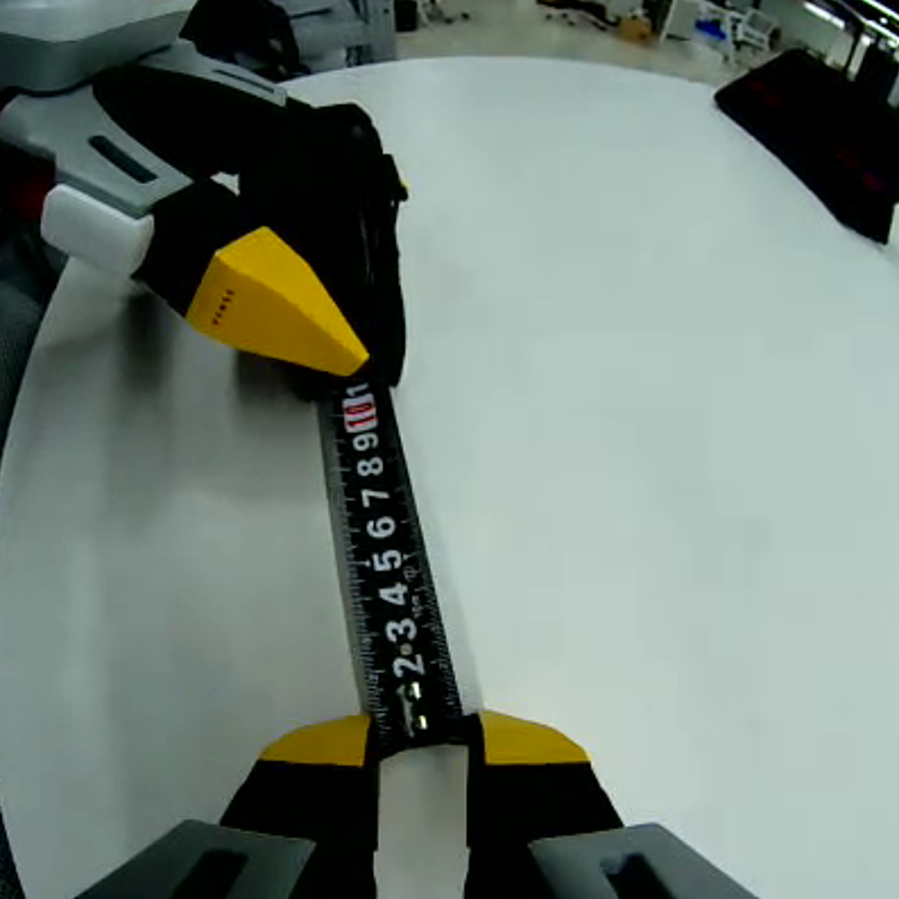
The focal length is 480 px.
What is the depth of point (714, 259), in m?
0.20
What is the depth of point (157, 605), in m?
0.14
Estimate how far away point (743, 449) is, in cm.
15.8
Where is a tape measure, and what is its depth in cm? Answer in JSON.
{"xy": [401, 648], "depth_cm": 11.3}
